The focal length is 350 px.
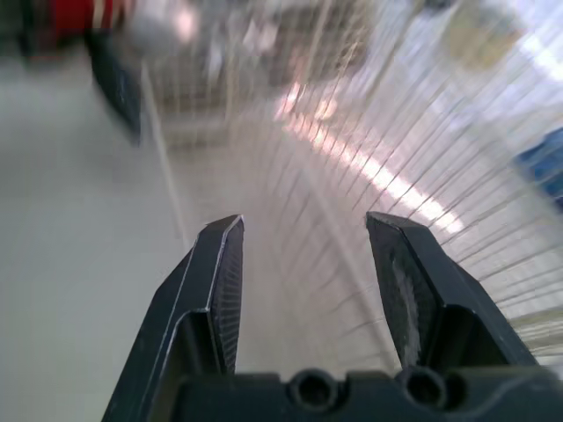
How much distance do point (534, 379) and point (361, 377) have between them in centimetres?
2.6

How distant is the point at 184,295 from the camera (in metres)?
0.07

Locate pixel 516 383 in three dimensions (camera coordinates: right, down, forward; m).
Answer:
(0.037, 0.027, 0.052)

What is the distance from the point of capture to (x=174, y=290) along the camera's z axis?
66 mm

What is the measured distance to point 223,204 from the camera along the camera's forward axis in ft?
1.08

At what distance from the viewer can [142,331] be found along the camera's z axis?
2.37 inches

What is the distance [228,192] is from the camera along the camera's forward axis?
0.34 metres

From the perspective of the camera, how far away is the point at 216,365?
67 mm

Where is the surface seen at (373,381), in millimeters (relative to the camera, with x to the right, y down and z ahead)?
(15, 28, 55)

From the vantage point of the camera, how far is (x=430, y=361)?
0.07 m

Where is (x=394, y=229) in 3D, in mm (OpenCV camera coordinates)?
(27, 4, 80)

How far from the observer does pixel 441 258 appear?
0.07 m

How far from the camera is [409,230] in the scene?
0.254 ft
